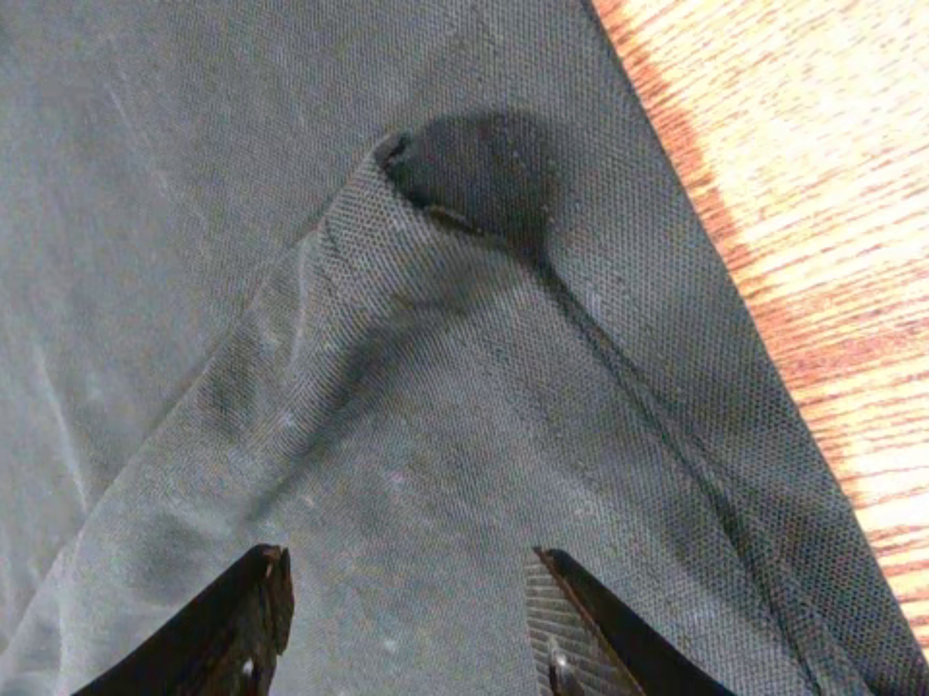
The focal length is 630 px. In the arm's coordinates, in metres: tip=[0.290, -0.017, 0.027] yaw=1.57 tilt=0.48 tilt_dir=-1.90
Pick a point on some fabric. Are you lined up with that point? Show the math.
Fabric: pixel (206, 321)
Spot straight below the gripper: (494, 469)
Offset right in the picture: about -0.076 m
Offset up in the picture: about 0.023 m
Picture right, in the arm's axes = (cos(yaw), sin(yaw)) = (cos(1.57), sin(1.57)) = (0.001, 1.000)
Picture up, in the arm's axes = (-sin(yaw), cos(yaw)) = (-1.000, 0.001)
Move = offset right * picture right + offset up * picture up = -0.076 * (0.001, 1.000) + 0.023 * (-1.000, 0.001) = (-0.023, -0.076) m
New position = tip + move = (0.290, -0.017) + (-0.023, -0.076) = (0.267, -0.093) m
Length of the move = sqrt((-0.023)^2 + (-0.076)^2) = 0.079 m
Lined up (within 0.02 m)? 0.079 >= 0.02, so no
